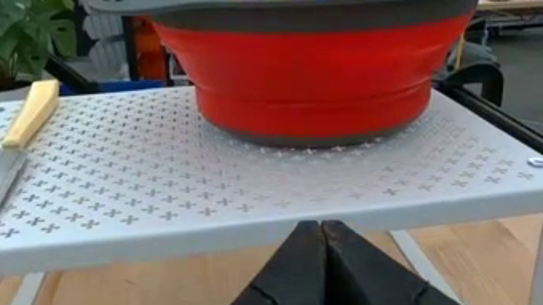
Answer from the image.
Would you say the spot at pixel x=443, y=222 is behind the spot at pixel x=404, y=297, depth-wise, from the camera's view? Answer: Yes.
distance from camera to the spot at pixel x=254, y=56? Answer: About 23.0 cm.
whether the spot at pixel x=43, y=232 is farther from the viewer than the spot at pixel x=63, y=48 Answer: No.
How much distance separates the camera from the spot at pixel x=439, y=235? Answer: About 45.2 cm.
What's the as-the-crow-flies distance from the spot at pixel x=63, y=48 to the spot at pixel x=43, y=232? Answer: About 45.8 cm.
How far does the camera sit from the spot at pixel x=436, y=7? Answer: About 22.7 cm.
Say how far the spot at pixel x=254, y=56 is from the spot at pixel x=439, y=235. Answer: About 29.5 cm.
